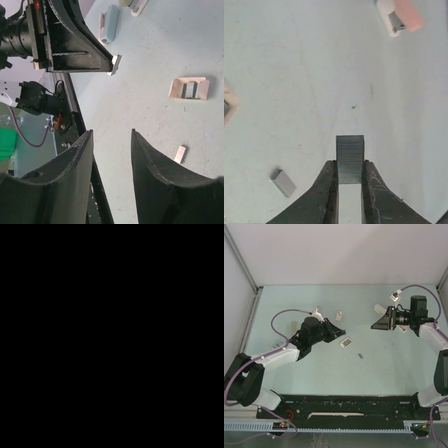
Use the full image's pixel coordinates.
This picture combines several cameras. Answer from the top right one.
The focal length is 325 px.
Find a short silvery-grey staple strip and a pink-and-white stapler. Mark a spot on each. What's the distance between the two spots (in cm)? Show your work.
Short silvery-grey staple strip: pixel (350, 151), depth ≈ 14.1 cm
Pink-and-white stapler: pixel (398, 12), depth ≈ 44.0 cm
Offset across the image ≈ 18.1 cm
Depth offset = 44.0 − 14.1 = 29.9 cm
Total distance = √(offset across the image² + depth offset²) = √(18.1² + 29.9²) = 35.0 cm
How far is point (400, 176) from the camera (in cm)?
49.8
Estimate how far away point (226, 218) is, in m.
0.261
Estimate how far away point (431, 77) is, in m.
0.600
